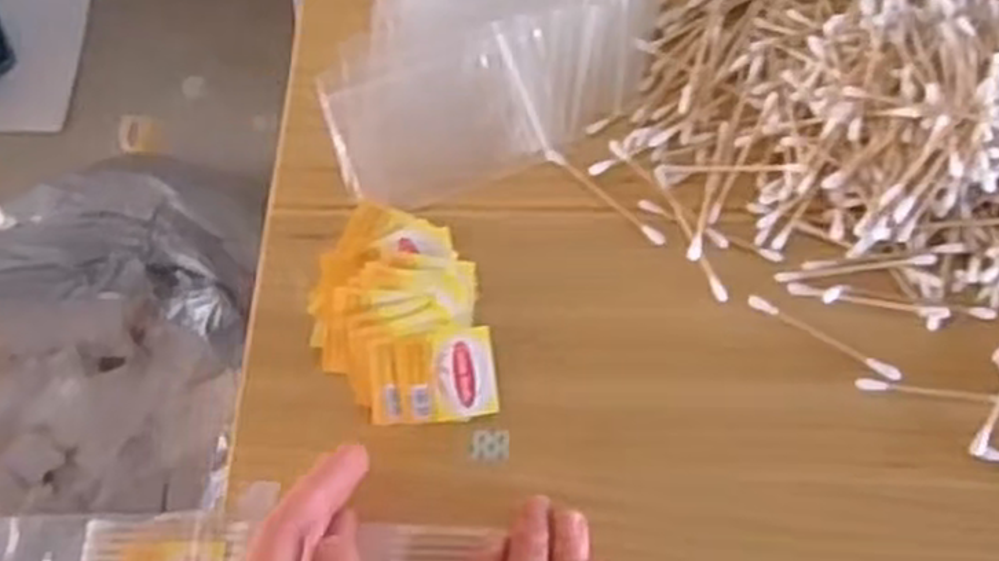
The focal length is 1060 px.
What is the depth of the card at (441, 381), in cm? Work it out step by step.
Edge pixels: (369, 376), (497, 376)
Physical size ~ 6.0 cm
Apparent size = 497 - 369 = 128 px
Depth = focal length * physical size / apparent size = 1060 * 6.0 / 128 = 49.7 cm
